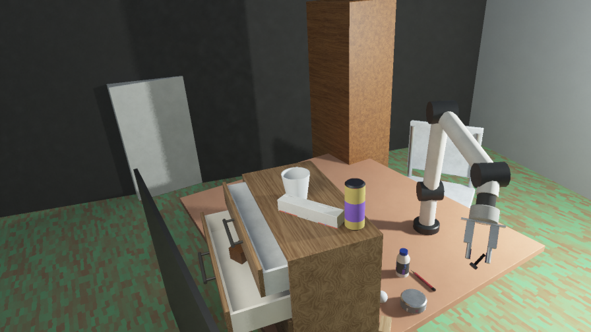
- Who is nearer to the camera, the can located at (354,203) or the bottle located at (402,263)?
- The can is nearer.
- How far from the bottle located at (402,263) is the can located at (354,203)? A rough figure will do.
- Roughly 0.5 m.
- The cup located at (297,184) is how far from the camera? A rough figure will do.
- Approximately 1.1 m.
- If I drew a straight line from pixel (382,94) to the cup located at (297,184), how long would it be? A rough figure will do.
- approx 1.3 m
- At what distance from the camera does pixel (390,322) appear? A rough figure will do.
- It's 1.2 m away.
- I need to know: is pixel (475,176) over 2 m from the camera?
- no
